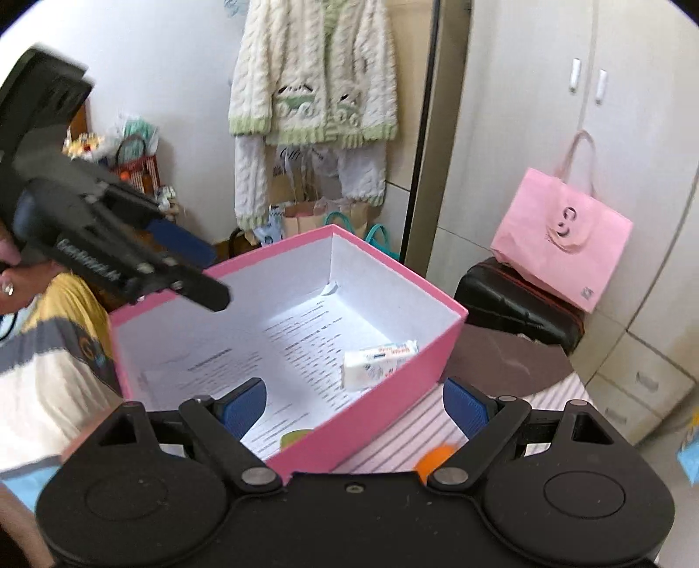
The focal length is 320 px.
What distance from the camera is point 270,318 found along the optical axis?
0.412 meters

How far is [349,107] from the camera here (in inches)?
35.83

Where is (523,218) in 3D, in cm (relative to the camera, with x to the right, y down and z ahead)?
(42.4, -22.7, 71.7)

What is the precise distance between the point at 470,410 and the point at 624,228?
77.2 centimetres

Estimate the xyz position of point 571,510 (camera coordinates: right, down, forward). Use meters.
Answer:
(0.039, 0.036, 0.040)

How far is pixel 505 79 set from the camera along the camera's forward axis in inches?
25.34

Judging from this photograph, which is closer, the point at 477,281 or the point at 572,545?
the point at 572,545

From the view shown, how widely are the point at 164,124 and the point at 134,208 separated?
52.10 inches

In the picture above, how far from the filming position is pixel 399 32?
0.826 m

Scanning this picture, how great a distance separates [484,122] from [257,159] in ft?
2.262

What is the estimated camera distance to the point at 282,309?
0.419 m

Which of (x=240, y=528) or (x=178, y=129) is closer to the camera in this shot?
(x=240, y=528)

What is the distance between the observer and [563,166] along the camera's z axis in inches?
25.87

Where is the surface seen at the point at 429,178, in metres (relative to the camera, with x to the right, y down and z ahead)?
(0.282, -0.489, 1.130)

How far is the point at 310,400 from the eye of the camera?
1.090 ft

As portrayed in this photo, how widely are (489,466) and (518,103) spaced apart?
926mm

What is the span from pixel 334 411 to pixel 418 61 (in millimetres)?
1113

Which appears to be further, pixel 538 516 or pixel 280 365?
pixel 280 365

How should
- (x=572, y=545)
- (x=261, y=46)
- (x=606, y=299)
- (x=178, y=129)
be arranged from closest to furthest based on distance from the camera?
(x=572, y=545) → (x=261, y=46) → (x=606, y=299) → (x=178, y=129)

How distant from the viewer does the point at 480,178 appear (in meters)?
0.850

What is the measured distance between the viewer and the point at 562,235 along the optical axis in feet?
2.153

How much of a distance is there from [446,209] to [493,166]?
0.725 feet

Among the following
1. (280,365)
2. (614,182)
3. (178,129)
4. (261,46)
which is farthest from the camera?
(178,129)
